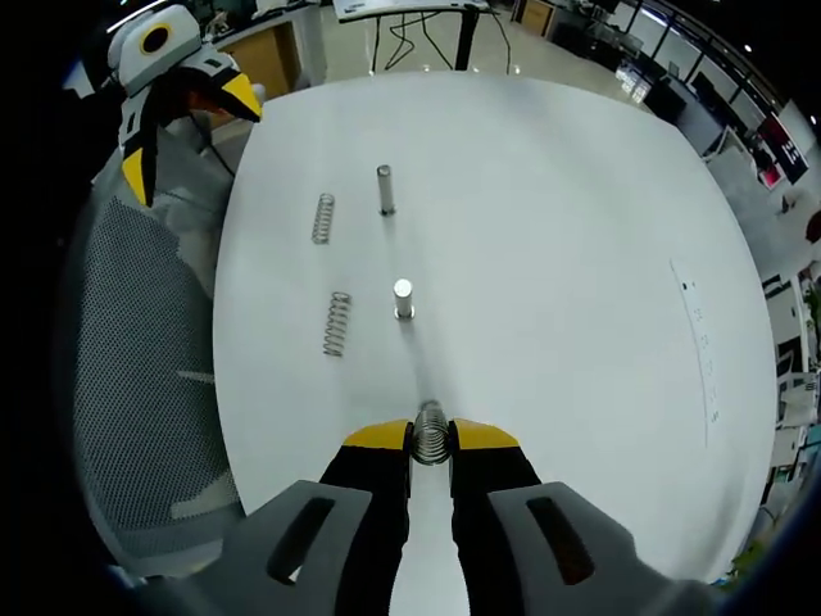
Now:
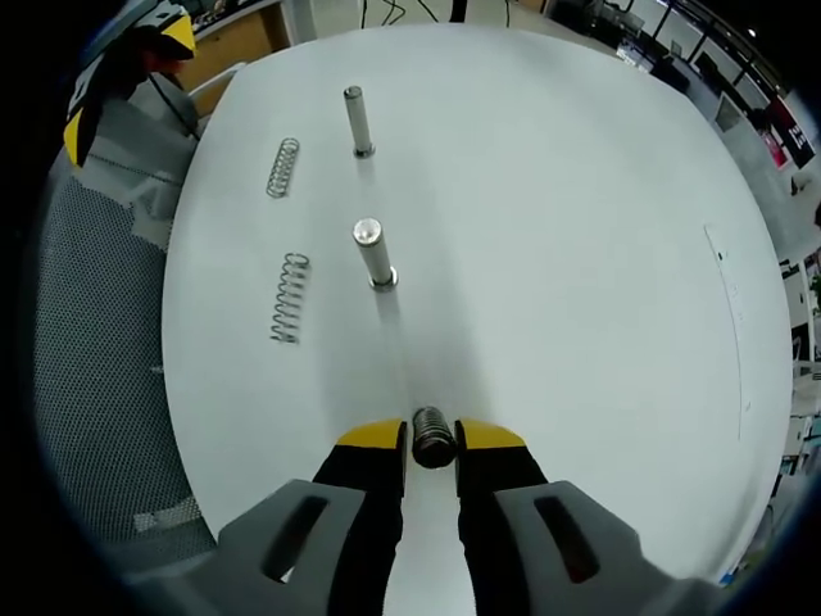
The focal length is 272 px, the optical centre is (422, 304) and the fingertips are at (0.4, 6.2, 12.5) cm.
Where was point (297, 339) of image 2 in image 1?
[342, 355]
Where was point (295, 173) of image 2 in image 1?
[333, 224]
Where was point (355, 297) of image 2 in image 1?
[385, 324]
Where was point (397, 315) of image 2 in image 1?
[415, 339]
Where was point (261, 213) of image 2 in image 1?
[304, 255]
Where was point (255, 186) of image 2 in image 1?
[298, 231]
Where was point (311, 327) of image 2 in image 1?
[352, 347]
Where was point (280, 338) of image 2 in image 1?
[330, 352]
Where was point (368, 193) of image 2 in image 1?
[393, 245]
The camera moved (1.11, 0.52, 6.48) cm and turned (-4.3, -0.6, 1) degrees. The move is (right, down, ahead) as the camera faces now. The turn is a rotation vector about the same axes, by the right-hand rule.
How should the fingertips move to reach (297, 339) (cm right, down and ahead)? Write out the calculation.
Match in image 1: (342, 355)
Lens distortion: too large to triangulate
Estimated depth: about 14.2 cm
Right of the camera: about -7.1 cm
Down from the camera: about 2.0 cm
From the fingertips = (right, down, depth) - fingertips = (-7.1, 2.0, 14.2) - (0.4, 6.2, 12.5) = (-7.5, -4.2, 1.7) cm
Between the fingers? no
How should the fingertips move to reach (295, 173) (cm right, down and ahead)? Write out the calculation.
Match in image 1: (333, 224)
Lens distortion: too large to triangulate
Estimated depth: about 17.2 cm
Right of the camera: about -9.5 cm
Down from the camera: about -9.8 cm
From the fingertips = (right, down, depth) - fingertips = (-9.5, -9.8, 17.2) - (0.4, 6.2, 12.5) = (-9.9, -16.0, 4.7) cm
Between the fingers? no
